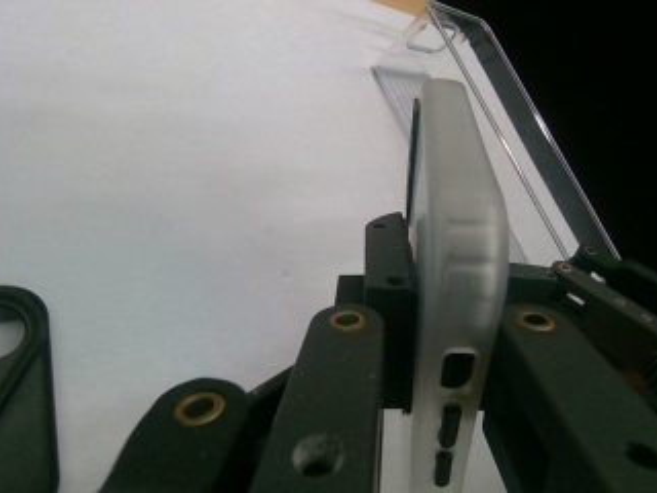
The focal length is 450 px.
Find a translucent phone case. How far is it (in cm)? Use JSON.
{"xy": [458, 231], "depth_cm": 7.2}
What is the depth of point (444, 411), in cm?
8.3
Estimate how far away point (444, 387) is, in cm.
8.1
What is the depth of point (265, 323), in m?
0.22
